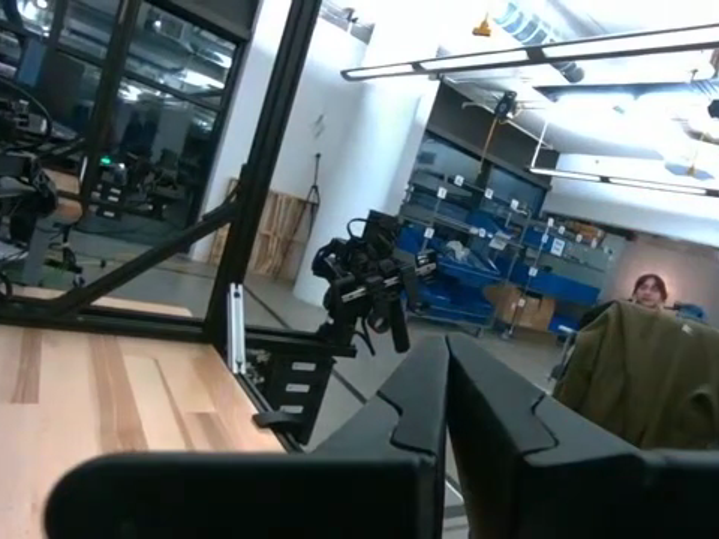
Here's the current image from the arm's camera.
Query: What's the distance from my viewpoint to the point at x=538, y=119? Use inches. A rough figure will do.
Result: roughly 191 inches
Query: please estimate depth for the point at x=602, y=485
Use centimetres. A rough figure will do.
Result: roughly 4 centimetres
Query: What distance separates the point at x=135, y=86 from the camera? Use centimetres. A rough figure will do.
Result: roughly 384 centimetres
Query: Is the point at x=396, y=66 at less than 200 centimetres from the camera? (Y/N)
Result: N
